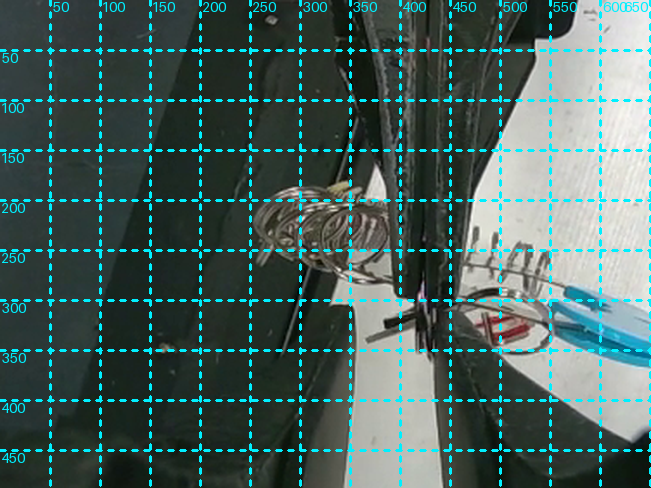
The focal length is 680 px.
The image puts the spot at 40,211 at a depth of 0.52 m.
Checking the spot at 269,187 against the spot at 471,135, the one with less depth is the spot at 471,135.
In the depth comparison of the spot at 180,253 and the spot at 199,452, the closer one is the spot at 199,452.
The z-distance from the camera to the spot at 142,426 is 0.49 m.
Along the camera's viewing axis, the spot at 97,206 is 0.51 m out.
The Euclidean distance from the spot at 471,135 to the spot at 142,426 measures 0.43 m.
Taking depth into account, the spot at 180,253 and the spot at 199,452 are 0.43 m apart.
